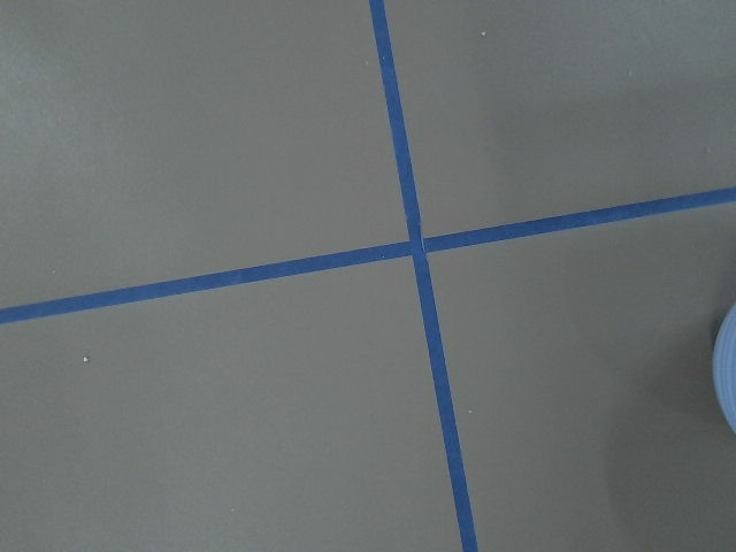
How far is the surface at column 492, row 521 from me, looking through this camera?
The camera is 35.5 centimetres from the surface at column 492, row 521.
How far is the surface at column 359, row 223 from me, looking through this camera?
The camera is 36.1 centimetres from the surface at column 359, row 223.
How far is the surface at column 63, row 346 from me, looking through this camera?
The camera is 35.9 centimetres from the surface at column 63, row 346.
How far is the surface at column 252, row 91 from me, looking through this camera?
The camera is 36.5 centimetres from the surface at column 252, row 91.
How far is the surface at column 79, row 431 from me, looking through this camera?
The camera is 35.7 centimetres from the surface at column 79, row 431.
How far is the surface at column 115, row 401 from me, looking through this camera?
The camera is 35.8 centimetres from the surface at column 115, row 401.
